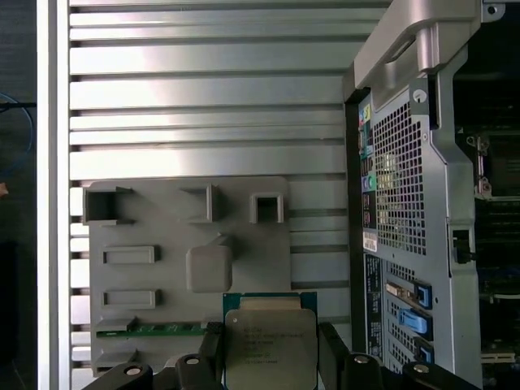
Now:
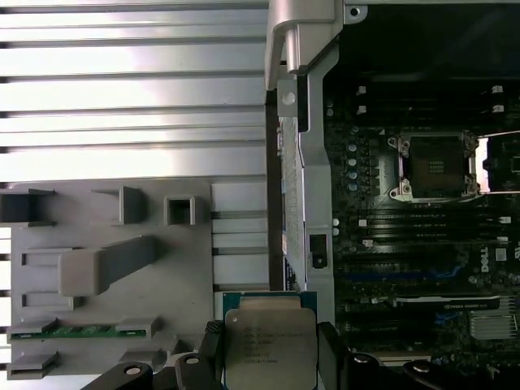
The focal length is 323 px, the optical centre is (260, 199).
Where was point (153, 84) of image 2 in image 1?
[227, 83]
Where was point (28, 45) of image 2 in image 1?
[103, 43]
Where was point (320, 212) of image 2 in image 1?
[463, 208]
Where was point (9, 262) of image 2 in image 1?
[87, 261]
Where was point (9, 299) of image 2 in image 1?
[87, 297]
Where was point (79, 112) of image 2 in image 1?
[154, 110]
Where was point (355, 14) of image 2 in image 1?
[492, 12]
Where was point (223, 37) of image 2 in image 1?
[298, 36]
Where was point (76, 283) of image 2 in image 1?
[207, 280]
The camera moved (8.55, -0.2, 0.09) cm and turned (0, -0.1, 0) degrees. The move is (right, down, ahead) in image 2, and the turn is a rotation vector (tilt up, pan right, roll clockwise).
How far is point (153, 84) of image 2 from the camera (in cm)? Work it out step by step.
Same point in image 1: (227, 83)
Lens distortion: small
With the camera's turn undone = (227, 83) rotated by (0, 0.1, 0) degrees = (228, 83)
Shift in x = 228 − 153 = 75 px
Pixels from centre = 228 − 260 = -32 px
Depth = (focal length × move right − pixels from centre × move ahead) / shift = (323 × 8.55 − (-32) × 0.09) / 75 = (2761.65 − (-2.88)) / 75 = 2764.53 / 75 = 36.9 cm
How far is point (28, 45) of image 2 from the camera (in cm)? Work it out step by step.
Same point in image 1: (103, 43)
Lens distortion: small
With the camera's turn undone = (103, 43) rotated by (0, 0.1, 0) degrees = (104, 43)
Shift in x = 104 − 28 = 76 px
Pixels from centre = 104 − 260 = -156 px
Depth = (focal length × move right − pixels from centre × move ahead) / shift = (323 × 8.55 − (-156) × 0.09) / 76 = (2761.65 − (-14.04)) / 76 = 2775.69 / 76 = 36.5 cm
